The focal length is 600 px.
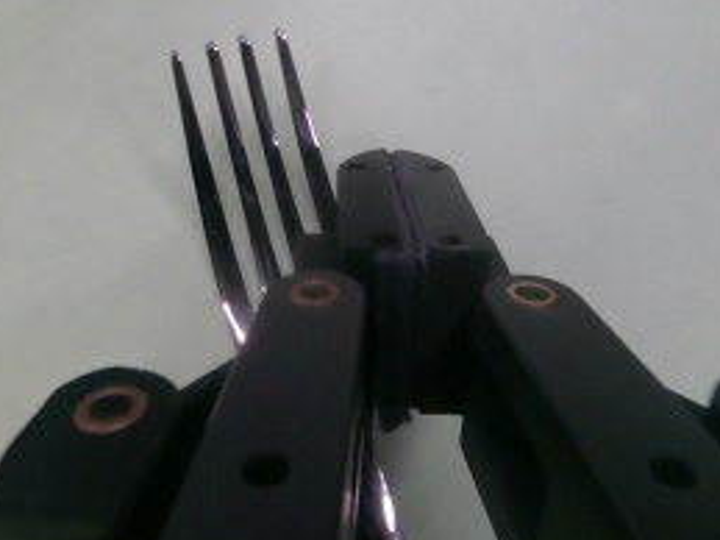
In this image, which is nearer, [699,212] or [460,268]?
[460,268]

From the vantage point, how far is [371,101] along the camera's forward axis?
0.359ft

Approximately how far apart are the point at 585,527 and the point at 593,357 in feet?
0.062

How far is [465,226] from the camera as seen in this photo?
0.082 metres

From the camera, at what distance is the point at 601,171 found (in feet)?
0.385

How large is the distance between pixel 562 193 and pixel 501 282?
0.044m

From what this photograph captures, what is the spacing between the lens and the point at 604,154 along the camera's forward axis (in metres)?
0.118

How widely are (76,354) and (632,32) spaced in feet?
0.398

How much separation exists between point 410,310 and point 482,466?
23 millimetres

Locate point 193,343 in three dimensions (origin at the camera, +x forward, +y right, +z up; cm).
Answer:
(9.9, -2.8, -1.2)

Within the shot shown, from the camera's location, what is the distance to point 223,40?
0.105 meters

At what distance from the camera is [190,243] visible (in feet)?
0.329

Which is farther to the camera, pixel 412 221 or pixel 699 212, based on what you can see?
pixel 699 212

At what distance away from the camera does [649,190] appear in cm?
11.9

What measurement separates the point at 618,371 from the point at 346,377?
0.093ft

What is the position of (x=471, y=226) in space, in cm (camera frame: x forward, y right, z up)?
(8.2, 1.5, 0.6)

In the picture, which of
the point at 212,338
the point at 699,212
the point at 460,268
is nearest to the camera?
the point at 460,268

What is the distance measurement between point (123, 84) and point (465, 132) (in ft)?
0.201

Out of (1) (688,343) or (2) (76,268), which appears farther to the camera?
(1) (688,343)

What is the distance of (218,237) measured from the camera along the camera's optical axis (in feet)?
0.332

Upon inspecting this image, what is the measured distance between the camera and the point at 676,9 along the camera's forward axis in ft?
0.410

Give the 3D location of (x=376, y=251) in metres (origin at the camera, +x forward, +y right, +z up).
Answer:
(0.078, 0.002, 0.002)

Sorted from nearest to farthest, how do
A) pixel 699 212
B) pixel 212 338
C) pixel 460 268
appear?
pixel 460 268 < pixel 212 338 < pixel 699 212
